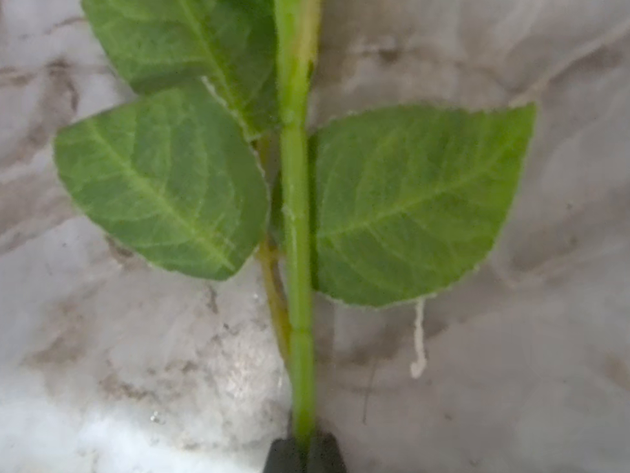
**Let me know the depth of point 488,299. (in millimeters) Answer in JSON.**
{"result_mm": 86}

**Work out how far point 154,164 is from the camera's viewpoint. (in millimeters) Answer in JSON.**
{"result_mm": 73}

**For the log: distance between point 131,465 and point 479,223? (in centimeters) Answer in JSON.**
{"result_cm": 9.9}

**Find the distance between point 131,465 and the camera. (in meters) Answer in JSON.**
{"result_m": 0.111}

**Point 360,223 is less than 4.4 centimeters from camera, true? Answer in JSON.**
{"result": false}

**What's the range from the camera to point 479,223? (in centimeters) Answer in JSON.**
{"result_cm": 7.3}

